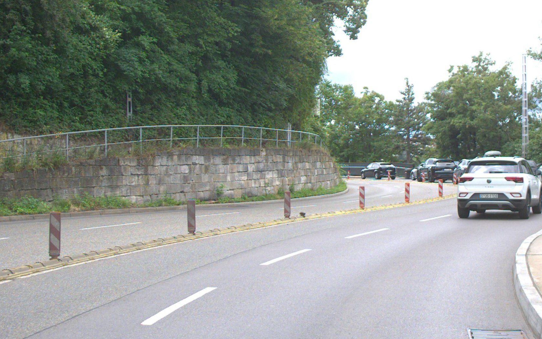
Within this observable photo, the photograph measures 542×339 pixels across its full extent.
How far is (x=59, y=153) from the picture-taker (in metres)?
30.1

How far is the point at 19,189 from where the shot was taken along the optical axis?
28457mm

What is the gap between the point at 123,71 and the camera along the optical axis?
1402 inches

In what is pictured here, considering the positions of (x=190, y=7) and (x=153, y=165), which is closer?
(x=153, y=165)

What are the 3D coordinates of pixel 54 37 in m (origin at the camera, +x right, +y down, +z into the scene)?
(-6.25, -3.78, 32.15)

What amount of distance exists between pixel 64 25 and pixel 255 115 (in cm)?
1560

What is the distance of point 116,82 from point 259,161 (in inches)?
317

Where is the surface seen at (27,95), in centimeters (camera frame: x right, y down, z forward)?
(-704, -213, 3206)

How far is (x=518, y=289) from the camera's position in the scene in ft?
44.0

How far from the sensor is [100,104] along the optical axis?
35.2 meters

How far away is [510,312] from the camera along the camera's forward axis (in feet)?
37.6

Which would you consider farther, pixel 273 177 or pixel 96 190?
pixel 273 177

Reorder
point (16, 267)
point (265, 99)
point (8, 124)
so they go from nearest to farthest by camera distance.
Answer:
point (16, 267) → point (8, 124) → point (265, 99)

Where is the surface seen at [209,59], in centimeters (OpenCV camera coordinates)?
(-227, -406, 4126)

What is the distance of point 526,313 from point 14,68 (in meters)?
21.6

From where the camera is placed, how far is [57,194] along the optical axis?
29930 millimetres

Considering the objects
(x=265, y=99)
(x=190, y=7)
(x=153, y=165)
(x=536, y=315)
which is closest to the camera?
(x=536, y=315)

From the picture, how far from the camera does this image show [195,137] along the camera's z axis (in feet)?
133

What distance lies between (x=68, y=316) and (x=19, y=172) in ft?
60.8

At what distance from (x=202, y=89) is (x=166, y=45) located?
86.9 inches

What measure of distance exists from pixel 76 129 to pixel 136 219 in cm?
660

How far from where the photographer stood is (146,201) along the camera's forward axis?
3373 cm

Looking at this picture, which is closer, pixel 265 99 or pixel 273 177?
pixel 273 177
